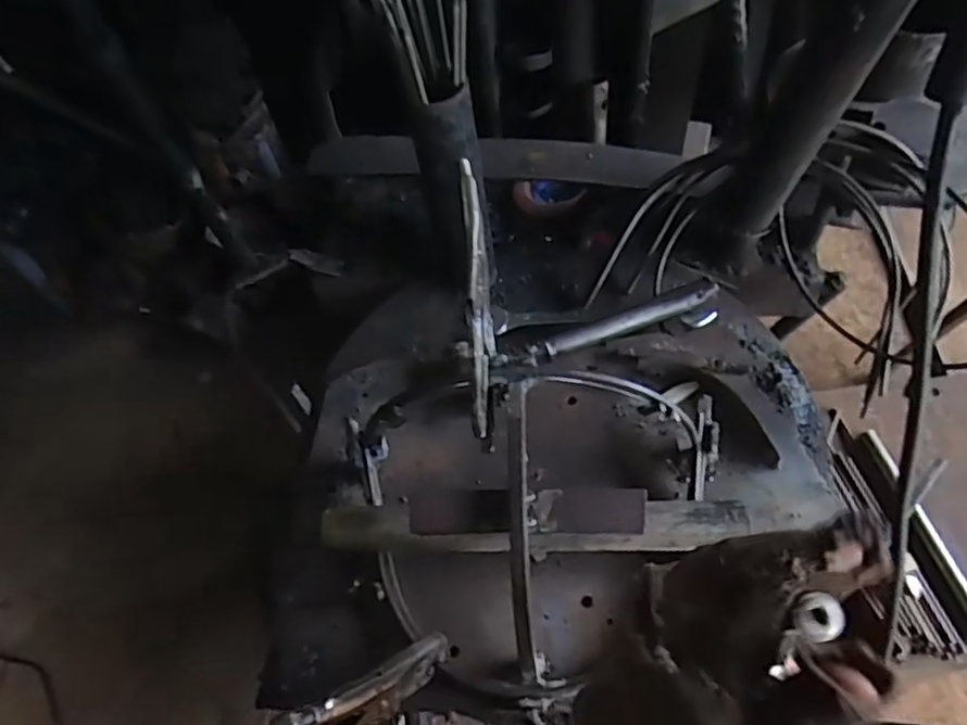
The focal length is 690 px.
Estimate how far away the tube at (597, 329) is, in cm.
58.6
